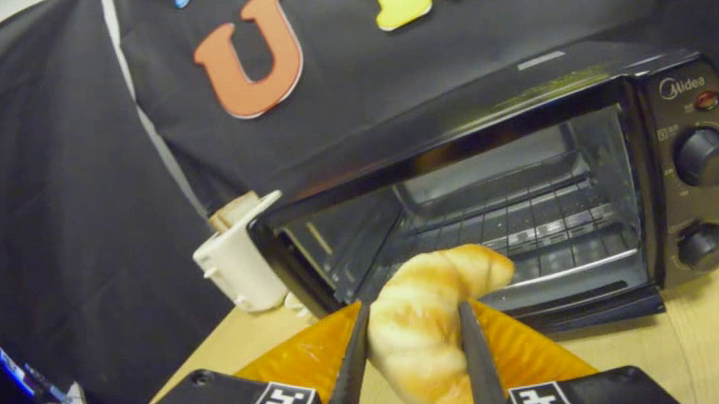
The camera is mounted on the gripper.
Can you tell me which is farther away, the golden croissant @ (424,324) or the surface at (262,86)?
surface at (262,86)
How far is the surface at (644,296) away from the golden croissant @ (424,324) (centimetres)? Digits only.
18.4
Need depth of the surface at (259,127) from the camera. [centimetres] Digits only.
72.6
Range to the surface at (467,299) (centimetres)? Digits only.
13.9
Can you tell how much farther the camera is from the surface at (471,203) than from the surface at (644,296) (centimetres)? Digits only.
23.5
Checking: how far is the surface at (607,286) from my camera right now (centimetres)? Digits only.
18.3
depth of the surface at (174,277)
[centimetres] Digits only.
83.7
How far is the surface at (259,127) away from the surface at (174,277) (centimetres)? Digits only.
56.8
